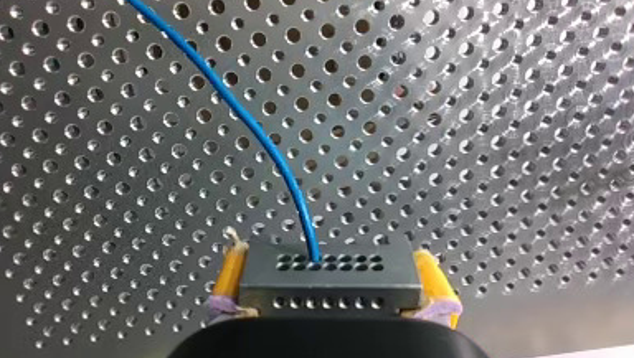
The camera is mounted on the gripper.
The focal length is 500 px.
Operator: Is the grey connector at pixel (331, 284) less than 2.8 in from the camera? Write 1 for yes and 0 for no.
Robot: 0
Operator: Estimate the distance between the camera and the spot at pixel (192, 286). Give it in inches. Just the number.
Robot: 13.6
Operator: How far back from the lens is the spot at pixel (0, 195) in inches? Just the number.
Robot: 12.6
Operator: The spot at pixel (93, 142) is how far from the camera in inches? Just the number.
Robot: 12.2
Operator: How far away from the viewer does the spot at pixel (208, 134) sit in inches? Just the number.
Robot: 12.2
Operator: The spot at pixel (306, 188) is how far from the camera in inches? Just the number.
Robot: 12.7
Operator: Is the camera more than 5 in away from the spot at pixel (525, 155)? Write 1 for yes and 0 for no.
Robot: 1
Operator: For this image, determine the depth of the spot at pixel (28, 249). Give it in inches. Just the number.
Robot: 13.1
